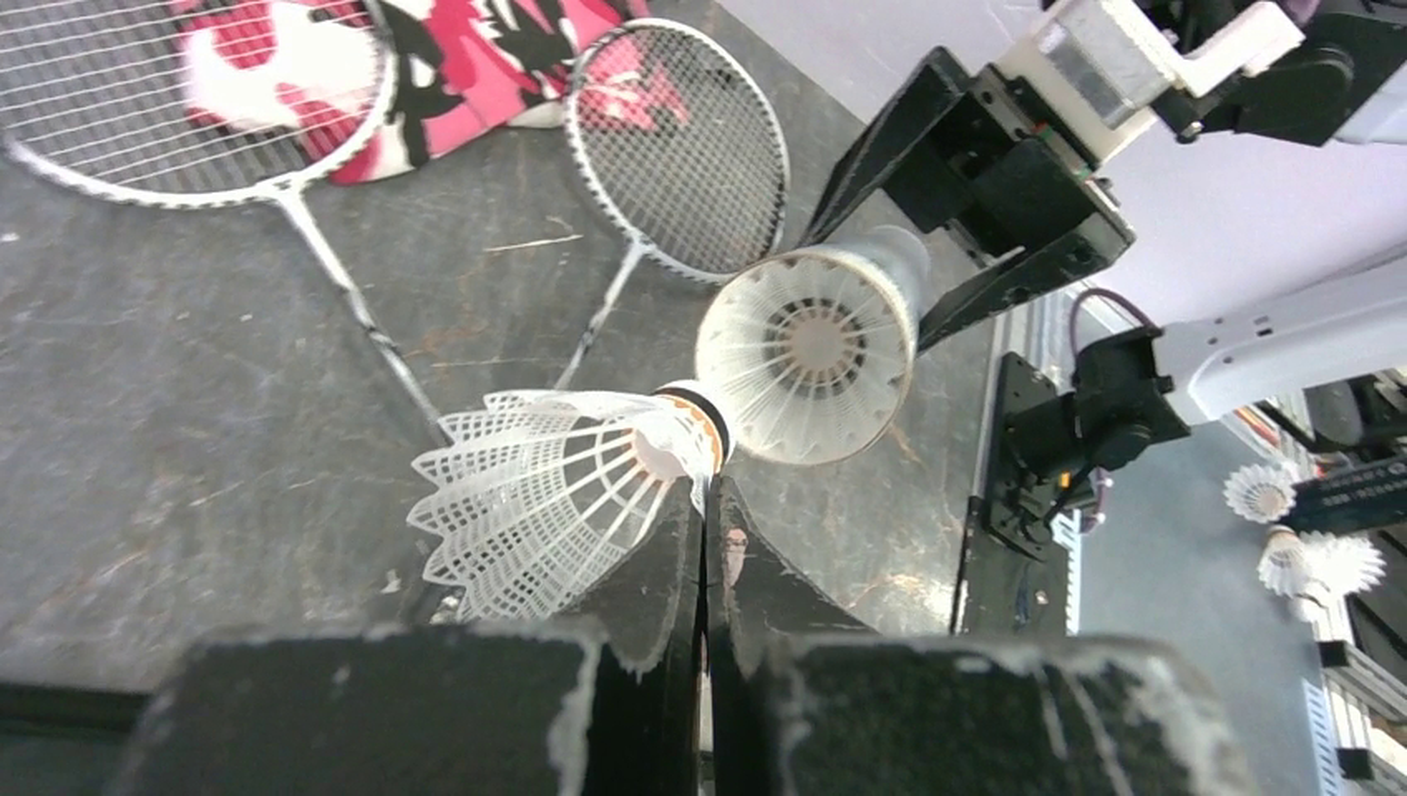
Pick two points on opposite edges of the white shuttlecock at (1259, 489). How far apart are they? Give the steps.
Actual span ≈ 6.4 cm
Edges: (1259, 465), (1259, 521)
Span in pixels = 521 - 465 = 56 px
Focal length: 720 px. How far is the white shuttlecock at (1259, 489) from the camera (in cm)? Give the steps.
Depth = focal length * actual span / span in pixels = 720 * 6.4 / 56 = 82.3 cm
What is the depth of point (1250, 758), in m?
0.639
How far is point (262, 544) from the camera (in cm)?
32.8
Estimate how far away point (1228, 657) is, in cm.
68.3
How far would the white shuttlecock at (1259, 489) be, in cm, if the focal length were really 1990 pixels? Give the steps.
Depth = focal length * actual span / span in pixels = 1990 * 6.4 / 56 = 227.4 cm
